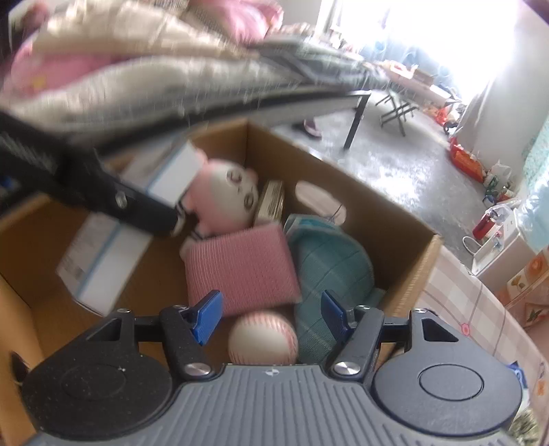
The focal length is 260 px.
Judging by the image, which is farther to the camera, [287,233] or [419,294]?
[287,233]

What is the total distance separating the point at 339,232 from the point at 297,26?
112.2 cm

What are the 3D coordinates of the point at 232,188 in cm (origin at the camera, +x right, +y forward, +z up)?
(-4.5, 27.4, 5.0)

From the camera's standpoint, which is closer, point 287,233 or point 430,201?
point 287,233

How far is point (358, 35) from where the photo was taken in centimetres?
268.5

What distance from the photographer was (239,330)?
19.4cm

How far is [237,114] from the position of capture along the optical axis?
2.259 feet

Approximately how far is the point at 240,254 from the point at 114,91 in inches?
16.73

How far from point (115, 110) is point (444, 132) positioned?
10.225ft

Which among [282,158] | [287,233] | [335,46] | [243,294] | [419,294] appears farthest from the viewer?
[335,46]

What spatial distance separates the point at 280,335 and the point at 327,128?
1.64 m

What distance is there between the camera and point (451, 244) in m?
1.05

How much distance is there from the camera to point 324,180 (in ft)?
0.95

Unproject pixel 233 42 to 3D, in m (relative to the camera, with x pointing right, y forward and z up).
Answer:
(-0.127, 0.632, 0.599)

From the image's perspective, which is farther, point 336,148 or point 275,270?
point 336,148

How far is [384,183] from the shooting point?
1.26 m

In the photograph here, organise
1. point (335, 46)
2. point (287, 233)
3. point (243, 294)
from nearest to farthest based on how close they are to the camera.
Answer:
point (243, 294) < point (287, 233) < point (335, 46)

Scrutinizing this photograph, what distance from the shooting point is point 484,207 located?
1386 mm

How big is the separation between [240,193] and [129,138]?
41.9 cm

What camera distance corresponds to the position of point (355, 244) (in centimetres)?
26.6

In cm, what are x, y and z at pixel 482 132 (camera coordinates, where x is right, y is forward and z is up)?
(187.0, 159.4, 91.6)

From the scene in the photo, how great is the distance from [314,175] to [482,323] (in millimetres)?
335

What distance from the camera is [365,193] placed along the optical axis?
257mm
